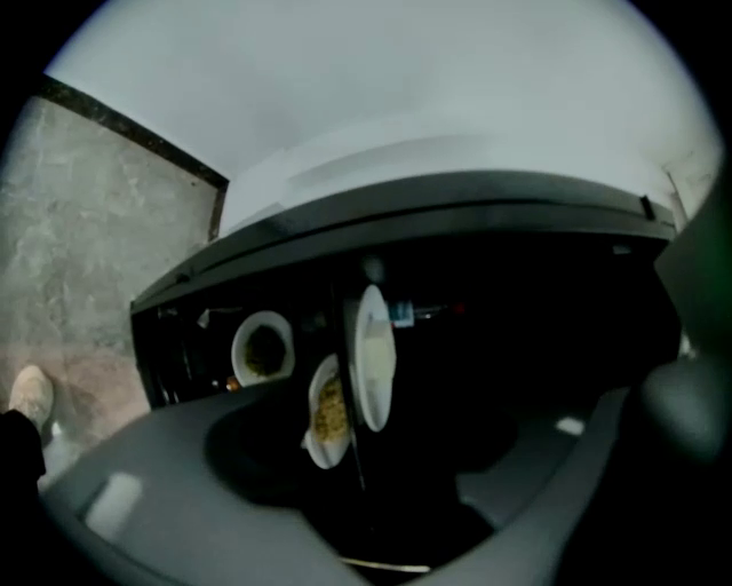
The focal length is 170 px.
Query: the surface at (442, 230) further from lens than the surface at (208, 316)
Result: No
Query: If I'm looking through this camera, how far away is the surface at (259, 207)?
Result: Roughly 47.6 cm
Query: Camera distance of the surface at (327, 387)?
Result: Roughly 19.5 cm
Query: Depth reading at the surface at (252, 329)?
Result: Roughly 25.5 cm
